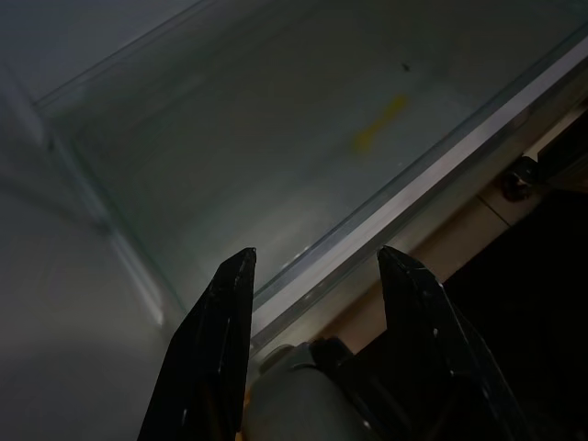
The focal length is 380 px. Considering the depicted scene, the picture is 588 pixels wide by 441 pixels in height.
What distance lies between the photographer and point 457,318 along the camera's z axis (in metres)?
0.08

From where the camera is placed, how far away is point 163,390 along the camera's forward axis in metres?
0.06

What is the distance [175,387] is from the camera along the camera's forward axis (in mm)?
64

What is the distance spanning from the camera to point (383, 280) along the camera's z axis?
0.344ft

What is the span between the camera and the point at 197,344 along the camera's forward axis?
71mm

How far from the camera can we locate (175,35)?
1.090ft

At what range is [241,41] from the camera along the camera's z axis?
0.36 meters

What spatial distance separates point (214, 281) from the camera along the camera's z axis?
87 millimetres
